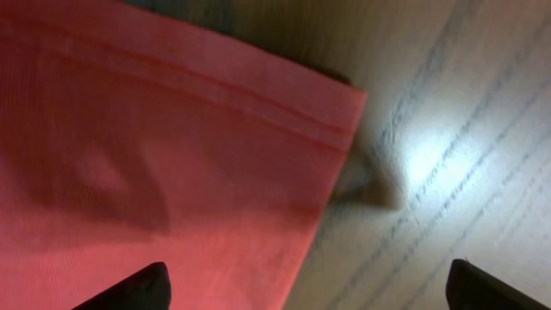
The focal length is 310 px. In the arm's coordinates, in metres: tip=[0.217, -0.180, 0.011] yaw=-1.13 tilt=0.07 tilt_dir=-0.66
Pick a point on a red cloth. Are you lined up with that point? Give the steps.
Red cloth: pixel (177, 135)
Spot straight below the gripper: (301, 240)
Gap right in the picture ≈ -0.039 m
Gap up in the picture ≈ 0.042 m
Picture right, in the arm's axes = (cos(yaw), sin(yaw)) = (cos(-1.13), sin(-1.13)) = (0.427, -0.904)
Picture up, in the arm's axes = (-sin(yaw), cos(yaw)) = (0.904, 0.427)
Move = gap right · picture right + gap up · picture up = -0.039 · (0.427, -0.904) + 0.042 · (0.904, 0.427) = (0.021, 0.053) m
Goal = tip + move = (0.217, -0.180) + (0.021, 0.053) = (0.238, -0.127) m
Length of the move = √(0.021² + 0.053²) = 0.057 m
Lined up (within 0.02 m)? 0.057 ≥ 0.02, so no
